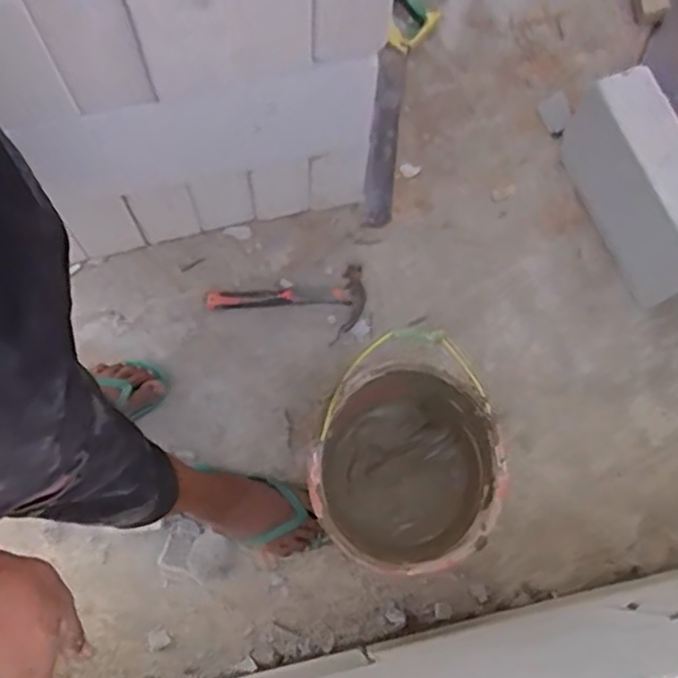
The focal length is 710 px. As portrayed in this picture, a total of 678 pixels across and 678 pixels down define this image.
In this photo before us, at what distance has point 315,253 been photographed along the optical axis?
1.245m

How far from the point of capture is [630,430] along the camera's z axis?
1198mm

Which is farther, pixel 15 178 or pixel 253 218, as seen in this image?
pixel 253 218

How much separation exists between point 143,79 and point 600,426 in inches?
34.93

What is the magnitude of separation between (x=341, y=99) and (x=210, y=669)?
2.810 feet

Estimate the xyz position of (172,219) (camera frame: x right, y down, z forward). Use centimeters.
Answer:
(-28.0, -19.9, 119.1)

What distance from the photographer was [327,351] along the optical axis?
47.42 inches

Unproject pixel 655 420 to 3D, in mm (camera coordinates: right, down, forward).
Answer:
(522, 135, 1194)

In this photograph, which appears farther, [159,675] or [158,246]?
[158,246]

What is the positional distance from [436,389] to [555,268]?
34.8 cm

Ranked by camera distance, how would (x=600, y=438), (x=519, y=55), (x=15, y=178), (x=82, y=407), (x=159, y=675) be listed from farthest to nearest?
1. (x=519, y=55)
2. (x=600, y=438)
3. (x=159, y=675)
4. (x=82, y=407)
5. (x=15, y=178)

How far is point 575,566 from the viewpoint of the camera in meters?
1.140

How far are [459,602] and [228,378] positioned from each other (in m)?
0.515

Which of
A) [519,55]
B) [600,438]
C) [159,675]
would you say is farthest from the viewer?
[519,55]

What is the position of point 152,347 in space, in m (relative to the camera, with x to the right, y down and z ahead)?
(-0.320, 0.014, 1.214)

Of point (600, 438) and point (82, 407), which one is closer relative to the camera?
point (82, 407)

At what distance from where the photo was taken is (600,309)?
1234 millimetres

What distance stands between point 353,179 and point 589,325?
0.476 metres

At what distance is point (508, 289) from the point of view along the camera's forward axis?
1.269 m

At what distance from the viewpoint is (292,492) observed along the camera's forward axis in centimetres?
111.5

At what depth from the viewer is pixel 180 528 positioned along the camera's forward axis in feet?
3.593

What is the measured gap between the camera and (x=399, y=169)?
4.335ft

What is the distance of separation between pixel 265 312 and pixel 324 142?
308mm
